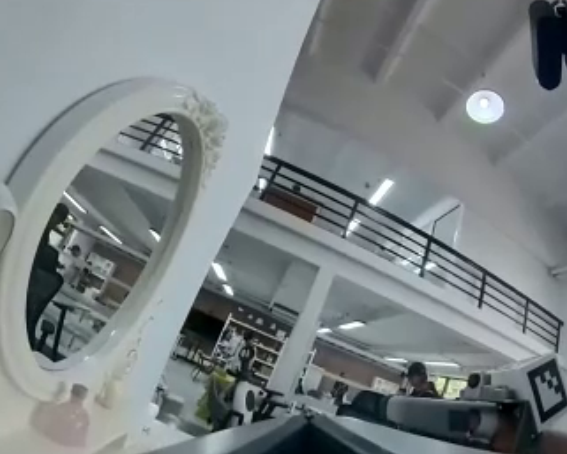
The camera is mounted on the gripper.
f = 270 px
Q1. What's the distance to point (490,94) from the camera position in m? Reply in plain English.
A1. The depth is 2.87 m.

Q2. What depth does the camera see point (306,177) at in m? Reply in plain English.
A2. I'd say 3.88 m.

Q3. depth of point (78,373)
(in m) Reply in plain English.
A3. Roughly 0.44 m from the viewpoint.

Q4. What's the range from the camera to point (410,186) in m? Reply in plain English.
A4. It's 4.89 m away.

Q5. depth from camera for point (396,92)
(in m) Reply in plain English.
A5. Estimated at 4.38 m.

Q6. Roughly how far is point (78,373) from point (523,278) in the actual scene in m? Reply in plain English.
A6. Somewhere around 6.38 m.

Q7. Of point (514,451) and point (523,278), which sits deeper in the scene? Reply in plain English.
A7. That would be point (523,278).

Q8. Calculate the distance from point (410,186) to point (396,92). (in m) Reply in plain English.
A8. Straight line: 1.74 m.

